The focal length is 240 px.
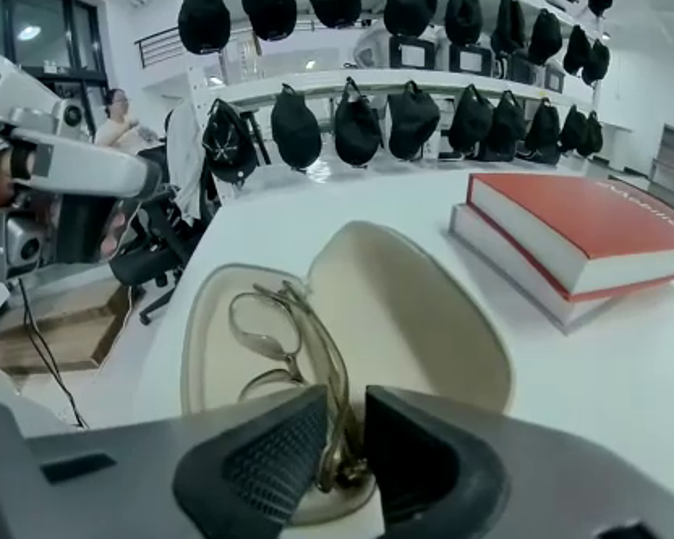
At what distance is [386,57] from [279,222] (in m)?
0.85

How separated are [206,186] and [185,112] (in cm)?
40.1

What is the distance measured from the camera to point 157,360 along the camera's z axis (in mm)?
164

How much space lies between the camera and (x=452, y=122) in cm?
76.2

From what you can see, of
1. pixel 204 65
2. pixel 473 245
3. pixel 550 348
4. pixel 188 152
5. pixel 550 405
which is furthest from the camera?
pixel 188 152

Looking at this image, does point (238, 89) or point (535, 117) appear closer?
point (238, 89)

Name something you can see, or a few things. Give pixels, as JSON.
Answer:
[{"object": "glasses", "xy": [290, 340]}, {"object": "case", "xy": [430, 322]}]

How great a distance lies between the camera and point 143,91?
4.21m

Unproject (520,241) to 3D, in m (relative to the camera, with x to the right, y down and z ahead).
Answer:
(0.142, -0.020, 0.160)

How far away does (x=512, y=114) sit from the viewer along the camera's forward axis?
71.6cm

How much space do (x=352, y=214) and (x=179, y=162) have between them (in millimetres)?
1189

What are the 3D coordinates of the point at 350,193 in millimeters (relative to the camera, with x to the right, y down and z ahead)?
(24, -134, 418)

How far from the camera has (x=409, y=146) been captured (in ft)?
2.50

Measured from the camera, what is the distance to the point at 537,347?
0.442 feet

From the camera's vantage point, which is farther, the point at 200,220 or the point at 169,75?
the point at 169,75

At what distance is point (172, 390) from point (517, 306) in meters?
0.26

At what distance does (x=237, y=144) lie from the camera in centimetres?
66.3

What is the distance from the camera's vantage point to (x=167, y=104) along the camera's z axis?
468.6 cm
